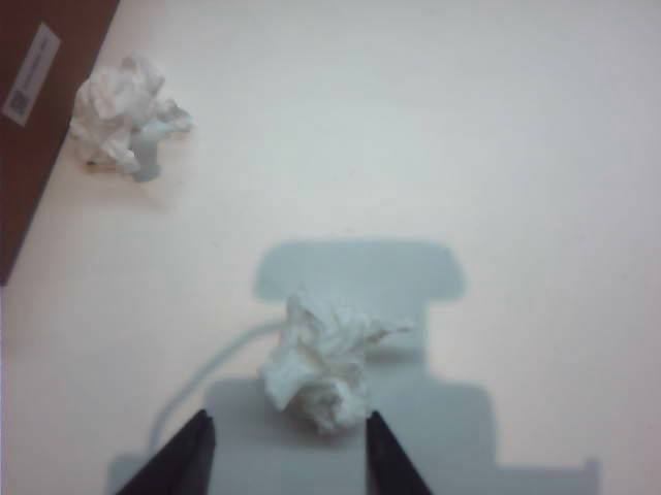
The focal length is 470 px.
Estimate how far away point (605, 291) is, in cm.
18.7
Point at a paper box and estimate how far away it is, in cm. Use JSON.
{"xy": [41, 124], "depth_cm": 20.4}
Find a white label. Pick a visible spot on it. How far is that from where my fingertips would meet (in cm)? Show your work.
Where the fingertips would meet: pixel (292, 428), depth: about 9.6 cm
White label: pixel (31, 75), depth: about 19.2 cm
Forward = object depth - fingertip depth = 19.2 - 9.6 = 9.6 cm
Right of the fingertips: about -11.6 cm
Down from the fingertips: about -10.7 cm
Distance = sqrt(forward^2 + right^2 + down^2) = sqrt(9.6^2 + (-11.6)^2 + (-10.7)^2) = 18.5 cm
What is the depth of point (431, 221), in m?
0.199
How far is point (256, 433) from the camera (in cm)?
18.7
